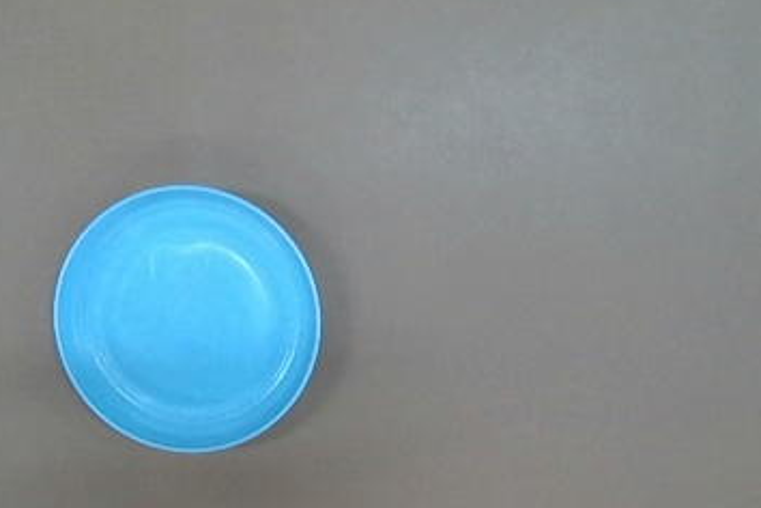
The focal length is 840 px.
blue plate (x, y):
(188, 315)
